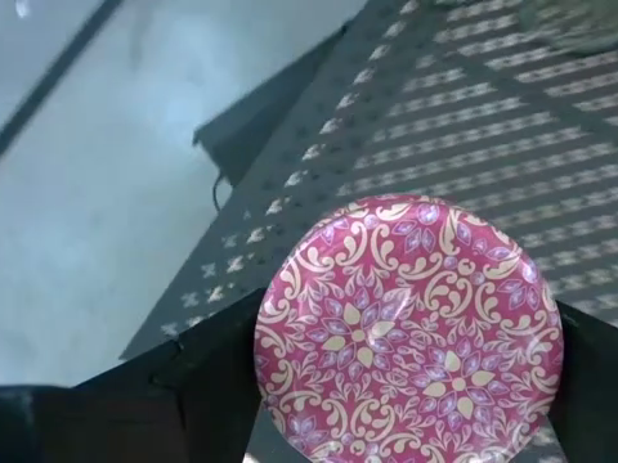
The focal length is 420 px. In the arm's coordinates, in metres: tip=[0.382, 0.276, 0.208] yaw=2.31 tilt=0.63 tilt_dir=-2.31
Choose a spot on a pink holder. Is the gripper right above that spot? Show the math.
Pink holder: pixel (408, 327)
Spot straight below the gripper: (396, 308)
Error right in the picture ≈ 0.002 m
Error up in the picture ≈ -0.006 m
Picture right, in the arm's axes = (cos(yaw), sin(yaw)) = (cos(2.31), sin(2.31)) = (-0.674, 0.739)
Picture up, in the arm's axes = (-sin(yaw), cos(yaw)) = (-0.739, -0.674)
Move = error right × picture right + error up × picture up = 0.002 × (-0.674, 0.739) + (-0.006) × (-0.739, -0.674) = (0.003, 0.006) m
Target = tip + move = (0.382, 0.276) + (0.003, 0.006) = (0.385, 0.282) m
Distance to move = √(0.003² + 0.006²) = 0.007 m
Lined up (within 0.02 m)? 0.007 < 0.02, so yes
